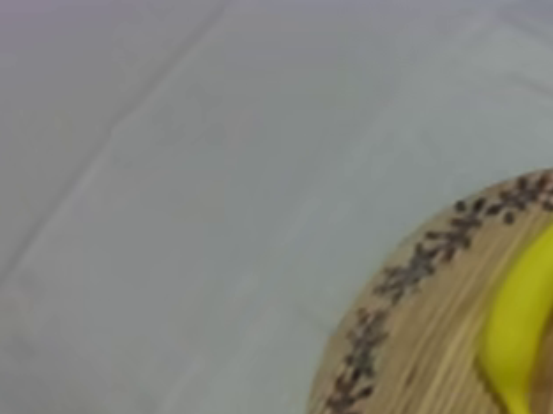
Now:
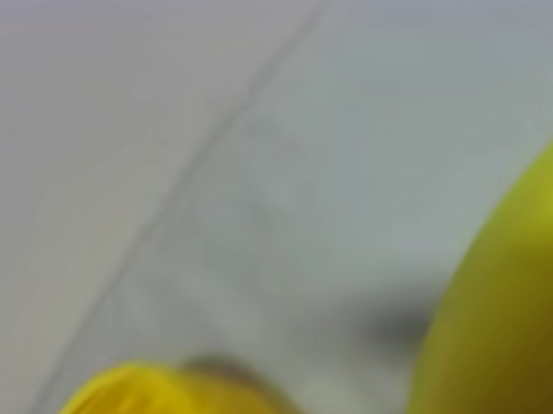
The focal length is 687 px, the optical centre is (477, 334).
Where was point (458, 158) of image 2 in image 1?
[143, 286]
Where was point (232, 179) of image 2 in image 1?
[0, 329]
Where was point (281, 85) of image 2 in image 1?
[32, 254]
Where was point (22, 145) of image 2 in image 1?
out of view
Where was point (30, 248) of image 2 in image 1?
out of view
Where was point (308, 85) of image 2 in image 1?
[49, 251]
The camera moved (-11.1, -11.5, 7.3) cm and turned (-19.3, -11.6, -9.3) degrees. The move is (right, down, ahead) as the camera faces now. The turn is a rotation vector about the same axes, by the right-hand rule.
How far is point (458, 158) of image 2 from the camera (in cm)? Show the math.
Same point in image 1: (143, 286)
Lens distortion: too large to triangulate
Estimated depth ≈ 34.7 cm
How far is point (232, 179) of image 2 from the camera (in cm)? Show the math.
Same point in image 1: (0, 329)
Lens distortion: too large to triangulate
Estimated depth ≈ 39.0 cm
